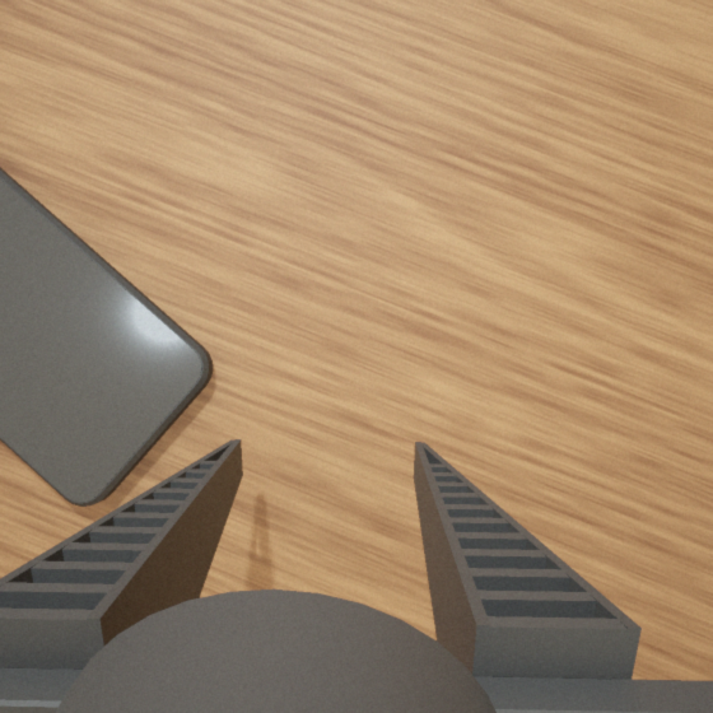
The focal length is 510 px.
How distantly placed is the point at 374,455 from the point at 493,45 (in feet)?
0.503

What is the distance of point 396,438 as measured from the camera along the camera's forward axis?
0.591 feet

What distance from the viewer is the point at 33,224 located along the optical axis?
0.582 feet

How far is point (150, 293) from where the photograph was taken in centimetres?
18.4

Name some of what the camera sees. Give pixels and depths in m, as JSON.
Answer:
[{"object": "phone", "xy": [83, 357], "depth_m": 0.175}]

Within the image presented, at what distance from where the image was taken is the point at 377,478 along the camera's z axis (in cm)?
18.0

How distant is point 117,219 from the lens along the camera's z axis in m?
0.185

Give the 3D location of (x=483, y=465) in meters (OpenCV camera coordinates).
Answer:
(0.045, 0.038, 0.179)

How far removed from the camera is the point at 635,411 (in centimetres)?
17.9

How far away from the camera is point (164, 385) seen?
174 millimetres

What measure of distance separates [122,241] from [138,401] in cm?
5.9

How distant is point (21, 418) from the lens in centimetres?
17.5

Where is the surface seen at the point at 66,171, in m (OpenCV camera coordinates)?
(-0.106, -0.068, 0.186)

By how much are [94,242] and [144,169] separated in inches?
1.26
